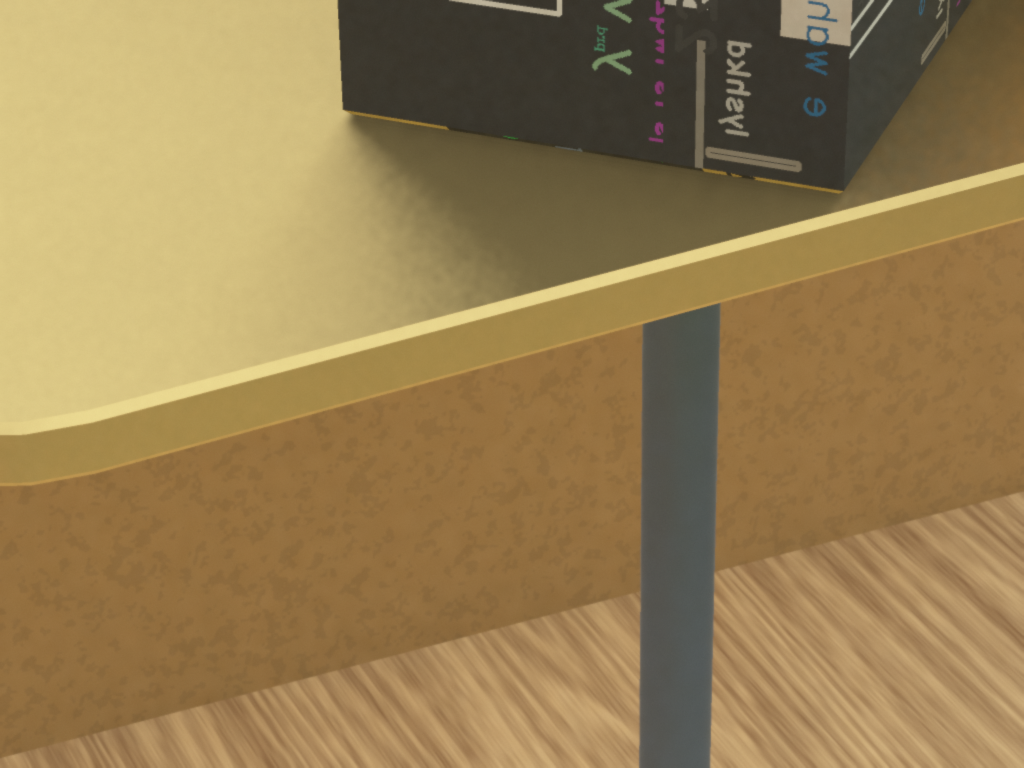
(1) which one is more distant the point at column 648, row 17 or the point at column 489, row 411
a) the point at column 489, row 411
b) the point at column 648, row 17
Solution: a
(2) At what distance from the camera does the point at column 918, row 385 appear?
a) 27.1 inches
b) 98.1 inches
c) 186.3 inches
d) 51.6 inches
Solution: a
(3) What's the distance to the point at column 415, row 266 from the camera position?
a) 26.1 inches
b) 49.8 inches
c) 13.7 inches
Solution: c
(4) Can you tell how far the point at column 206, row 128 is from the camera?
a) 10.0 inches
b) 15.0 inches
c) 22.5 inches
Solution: b
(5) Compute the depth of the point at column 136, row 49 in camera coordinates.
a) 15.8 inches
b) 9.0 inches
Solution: a
